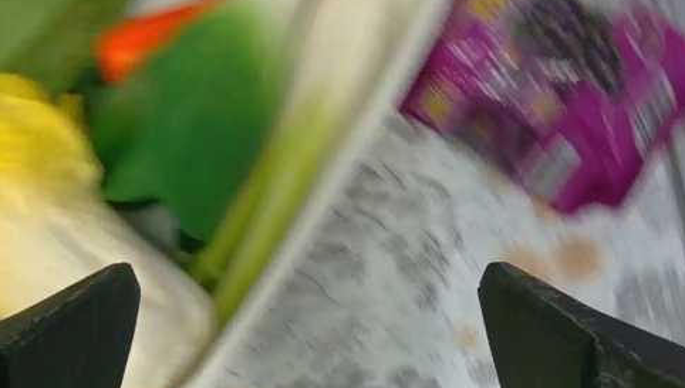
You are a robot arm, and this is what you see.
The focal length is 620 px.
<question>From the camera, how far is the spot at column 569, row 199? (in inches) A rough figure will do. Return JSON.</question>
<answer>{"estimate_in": 15}</answer>
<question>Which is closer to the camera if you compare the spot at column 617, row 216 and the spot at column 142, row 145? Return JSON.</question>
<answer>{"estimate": "spot at column 142, row 145"}</answer>
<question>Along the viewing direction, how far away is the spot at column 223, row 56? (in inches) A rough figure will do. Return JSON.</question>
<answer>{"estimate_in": 13}</answer>
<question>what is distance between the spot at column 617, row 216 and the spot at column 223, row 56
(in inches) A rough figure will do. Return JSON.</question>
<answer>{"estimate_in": 11}</answer>
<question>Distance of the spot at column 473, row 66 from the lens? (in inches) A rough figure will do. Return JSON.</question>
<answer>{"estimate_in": 14}</answer>
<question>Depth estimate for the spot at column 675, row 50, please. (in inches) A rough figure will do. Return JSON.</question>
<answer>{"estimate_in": 15}</answer>
